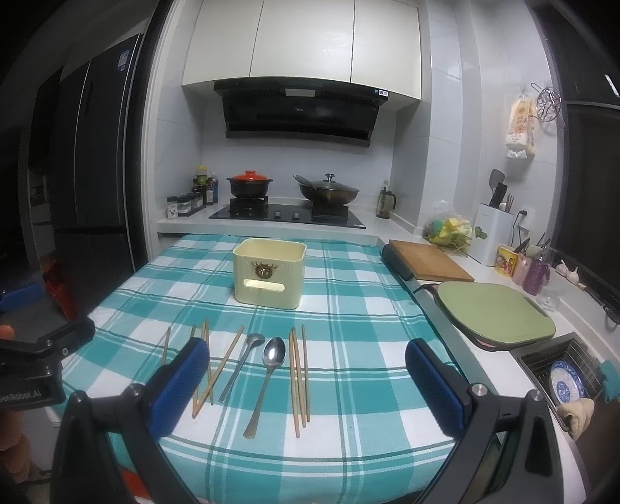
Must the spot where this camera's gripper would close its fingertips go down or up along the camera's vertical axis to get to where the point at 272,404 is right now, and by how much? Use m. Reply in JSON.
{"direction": "down", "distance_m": 0.169}

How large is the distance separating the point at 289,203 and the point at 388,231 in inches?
26.96

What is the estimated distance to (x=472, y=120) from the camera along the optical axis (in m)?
0.75

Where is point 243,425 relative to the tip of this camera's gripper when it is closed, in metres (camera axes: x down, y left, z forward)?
(0.183, 0.088, 0.144)

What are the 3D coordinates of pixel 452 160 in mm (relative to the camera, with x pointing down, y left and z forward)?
(-528, -720, 920)

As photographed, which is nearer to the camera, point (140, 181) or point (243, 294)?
point (243, 294)

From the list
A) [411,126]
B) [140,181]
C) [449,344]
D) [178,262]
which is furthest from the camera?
[411,126]

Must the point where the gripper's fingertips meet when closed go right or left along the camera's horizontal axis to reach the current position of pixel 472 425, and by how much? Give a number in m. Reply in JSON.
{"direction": "right", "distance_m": 0.051}

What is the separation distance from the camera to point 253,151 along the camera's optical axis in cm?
136.4

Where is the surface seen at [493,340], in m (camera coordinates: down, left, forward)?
(0.143, -0.373, 0.348)

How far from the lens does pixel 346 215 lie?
47.46 inches

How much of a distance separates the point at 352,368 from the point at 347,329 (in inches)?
4.56

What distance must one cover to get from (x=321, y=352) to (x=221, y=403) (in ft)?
0.69

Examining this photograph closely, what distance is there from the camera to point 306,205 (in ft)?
4.89

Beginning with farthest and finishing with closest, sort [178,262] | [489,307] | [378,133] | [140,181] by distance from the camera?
1. [378,133]
2. [140,181]
3. [178,262]
4. [489,307]

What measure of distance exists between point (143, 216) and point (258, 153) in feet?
2.70

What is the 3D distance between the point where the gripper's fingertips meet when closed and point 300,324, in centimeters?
38.7

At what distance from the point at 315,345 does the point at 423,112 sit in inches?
46.91

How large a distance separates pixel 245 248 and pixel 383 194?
107.8cm

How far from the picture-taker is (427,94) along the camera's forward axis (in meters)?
0.82

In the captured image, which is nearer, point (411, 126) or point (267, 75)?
point (267, 75)

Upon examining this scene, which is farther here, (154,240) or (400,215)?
(400,215)

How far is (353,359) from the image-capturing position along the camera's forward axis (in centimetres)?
41.7

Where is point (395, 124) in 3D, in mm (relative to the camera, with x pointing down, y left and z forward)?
(-943, -588, 1273)

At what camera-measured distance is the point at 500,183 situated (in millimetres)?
681

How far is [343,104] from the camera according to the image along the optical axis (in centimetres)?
107.5

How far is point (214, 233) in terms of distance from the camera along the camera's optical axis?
0.98m
